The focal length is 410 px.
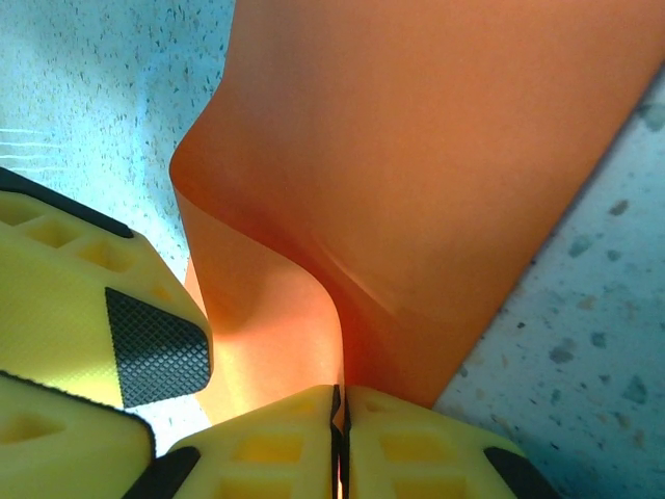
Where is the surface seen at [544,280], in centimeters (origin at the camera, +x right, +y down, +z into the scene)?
(3.2, 0.4, 6.1)

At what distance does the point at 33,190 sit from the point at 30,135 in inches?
11.24

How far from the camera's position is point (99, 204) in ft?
0.703

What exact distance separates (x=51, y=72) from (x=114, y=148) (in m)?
0.112

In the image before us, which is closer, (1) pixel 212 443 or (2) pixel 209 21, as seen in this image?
(1) pixel 212 443

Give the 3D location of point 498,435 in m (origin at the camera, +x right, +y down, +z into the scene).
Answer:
(0.029, 0.032, 0.071)

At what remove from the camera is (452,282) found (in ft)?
0.235

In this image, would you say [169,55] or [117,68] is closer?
[169,55]

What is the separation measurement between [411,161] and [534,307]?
0.105ft

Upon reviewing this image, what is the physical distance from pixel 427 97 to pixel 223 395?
115mm

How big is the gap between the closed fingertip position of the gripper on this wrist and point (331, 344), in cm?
1.4

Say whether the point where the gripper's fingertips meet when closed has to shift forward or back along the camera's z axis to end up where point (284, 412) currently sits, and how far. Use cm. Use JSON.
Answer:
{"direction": "back", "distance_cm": 1.8}

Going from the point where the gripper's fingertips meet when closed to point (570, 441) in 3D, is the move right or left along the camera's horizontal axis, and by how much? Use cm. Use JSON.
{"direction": "right", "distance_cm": 3.5}

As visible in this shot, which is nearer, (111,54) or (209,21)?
(209,21)

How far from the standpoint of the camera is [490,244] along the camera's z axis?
0.065 metres

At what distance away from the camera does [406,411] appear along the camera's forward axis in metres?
0.074

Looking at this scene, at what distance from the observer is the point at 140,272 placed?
8.7 centimetres

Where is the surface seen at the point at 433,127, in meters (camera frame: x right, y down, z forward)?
(0.017, -0.021, 0.069)

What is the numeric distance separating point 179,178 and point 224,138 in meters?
0.028

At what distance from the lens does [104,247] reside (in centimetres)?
9.2

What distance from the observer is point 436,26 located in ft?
0.216

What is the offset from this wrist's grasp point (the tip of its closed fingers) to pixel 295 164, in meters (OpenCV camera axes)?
(-0.010, -0.055, 0.002)

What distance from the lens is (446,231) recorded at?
2.78 inches

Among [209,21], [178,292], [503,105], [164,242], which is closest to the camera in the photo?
[503,105]

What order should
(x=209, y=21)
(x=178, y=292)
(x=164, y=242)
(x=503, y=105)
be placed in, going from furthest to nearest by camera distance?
(x=164, y=242)
(x=209, y=21)
(x=178, y=292)
(x=503, y=105)

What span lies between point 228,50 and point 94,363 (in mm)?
85

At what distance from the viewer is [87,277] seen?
0.078 m
